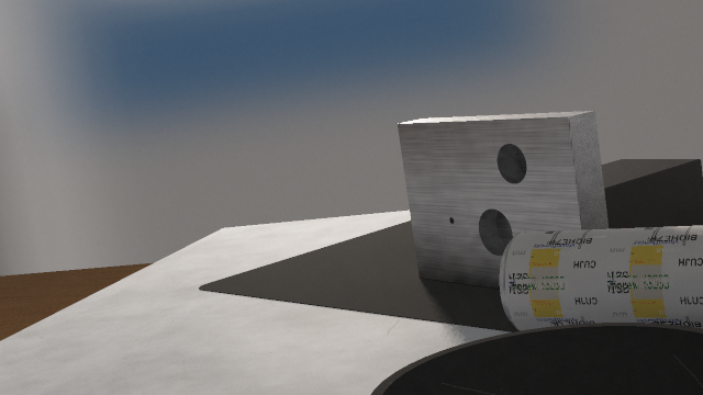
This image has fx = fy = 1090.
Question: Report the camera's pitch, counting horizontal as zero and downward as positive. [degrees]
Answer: 8°

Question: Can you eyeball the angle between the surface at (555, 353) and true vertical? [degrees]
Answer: 26°

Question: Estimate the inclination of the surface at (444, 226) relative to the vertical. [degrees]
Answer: 0°

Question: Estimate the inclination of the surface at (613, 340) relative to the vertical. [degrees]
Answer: 17°

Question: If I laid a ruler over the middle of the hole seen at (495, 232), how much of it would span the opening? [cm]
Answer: 3.0 cm

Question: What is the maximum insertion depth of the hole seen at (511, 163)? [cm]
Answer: 1.6 cm

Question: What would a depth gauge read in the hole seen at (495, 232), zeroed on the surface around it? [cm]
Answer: 1.5 cm

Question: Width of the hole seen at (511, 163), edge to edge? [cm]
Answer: 2.4 cm

